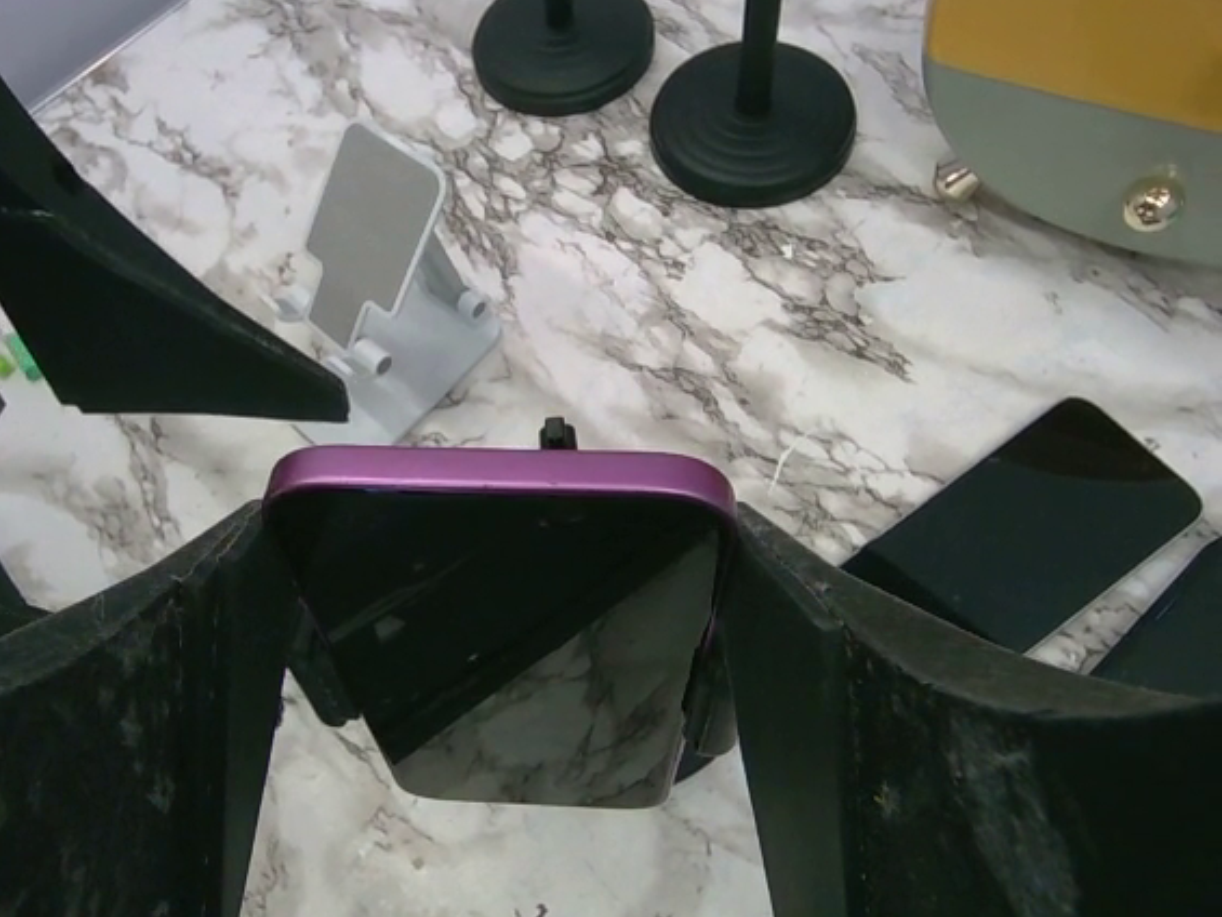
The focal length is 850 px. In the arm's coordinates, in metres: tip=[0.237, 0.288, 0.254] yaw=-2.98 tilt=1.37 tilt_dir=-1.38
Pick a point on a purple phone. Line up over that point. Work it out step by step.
Purple phone: pixel (511, 604)
Spot straight below the gripper: (503, 523)
Error right in the image ≈ 0.001 m
Error up in the image ≈ -0.014 m
Image right, in the arm's axes = (cos(yaw), sin(yaw)) = (cos(-2.98), sin(-2.98)) = (-0.987, -0.161)
Image up, in the arm's axes = (-sin(yaw), cos(yaw)) = (0.161, -0.987)
Move = error right × image right + error up × image up = 0.001 × (-0.987, -0.161) + (-0.014) × (0.161, -0.987) = (-0.003, 0.014) m
Target = tip + move = (0.237, 0.288) + (-0.003, 0.014) = (0.234, 0.302) m
Length of the move = √((-0.003)² + 0.014²) = 0.014 m
Lined up before the move (within 0.02 m)? 0.014 < 0.02, so yes
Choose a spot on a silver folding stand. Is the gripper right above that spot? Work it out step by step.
Silver folding stand: pixel (381, 277)
Spot straight below the gripper: (503, 523)
Error right in the image ≈ -0.081 m
Error up in the image ≈ 0.169 m
Image right, in the arm's axes = (cos(yaw), sin(yaw)) = (cos(-2.98), sin(-2.98)) = (-0.987, -0.161)
Image up, in the arm's axes = (-sin(yaw), cos(yaw)) = (0.161, -0.987)
Move = error right × image right + error up × image up = -0.081 × (-0.987, -0.161) + 0.169 × (0.161, -0.987) = (0.107, -0.154) m
Target = tip + move = (0.237, 0.288) + (0.107, -0.154) = (0.344, 0.134) m
Length of the move = √(0.107² + (-0.154)²) = 0.188 m
Lined up (within 0.02 m)? 0.188 ≥ 0.02, so no
